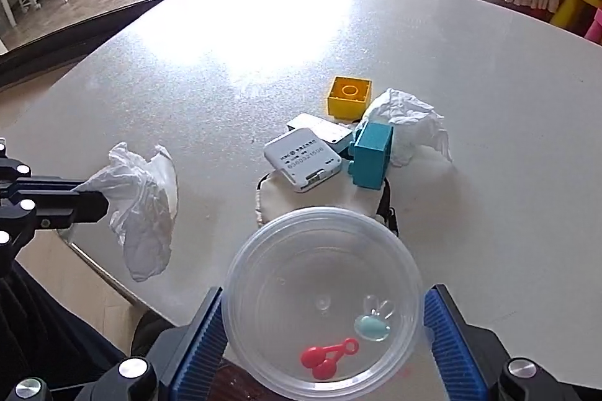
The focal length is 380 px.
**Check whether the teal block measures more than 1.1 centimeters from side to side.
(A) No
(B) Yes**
B

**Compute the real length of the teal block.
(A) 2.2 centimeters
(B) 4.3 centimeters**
B

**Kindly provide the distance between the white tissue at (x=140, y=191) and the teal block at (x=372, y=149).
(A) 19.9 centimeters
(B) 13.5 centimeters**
B

